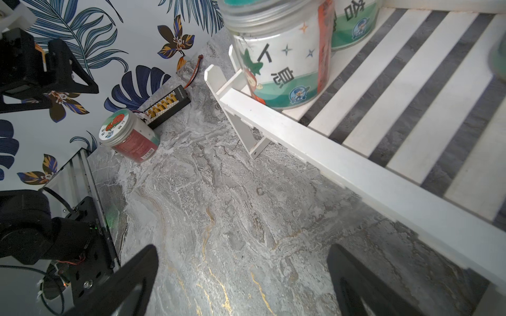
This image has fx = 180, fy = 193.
Measured sideways from the fingers, the position of the red tomato-lid jar is 24.0 cm left.
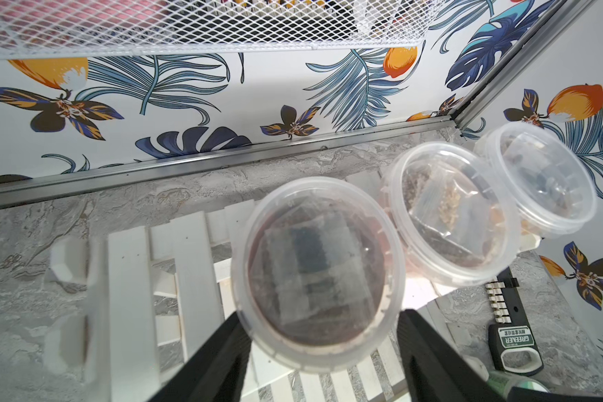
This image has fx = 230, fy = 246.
Measured sideways from the fingers, the position of the container at pixel x=450, y=208 is 6.4 cm right.
